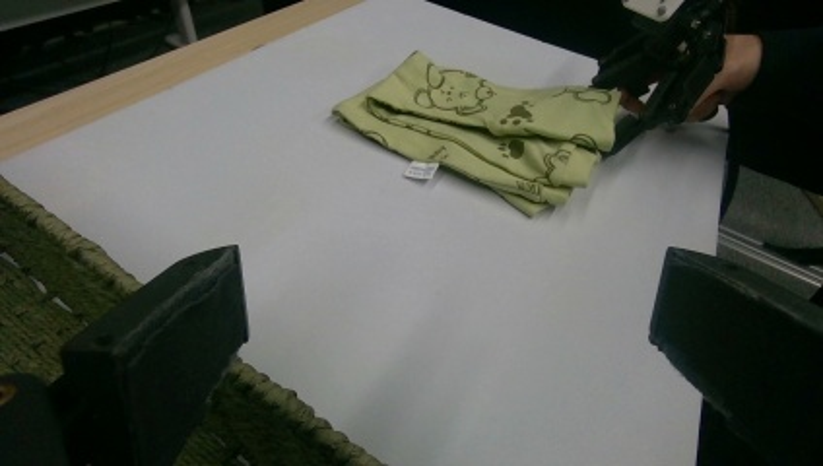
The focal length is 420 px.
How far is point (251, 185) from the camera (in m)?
0.333
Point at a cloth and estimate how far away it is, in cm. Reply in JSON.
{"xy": [521, 138], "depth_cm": 37.9}
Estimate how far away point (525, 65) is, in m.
0.526
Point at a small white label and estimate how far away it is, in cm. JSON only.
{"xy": [422, 169], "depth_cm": 35.8}
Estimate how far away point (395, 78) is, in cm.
42.5
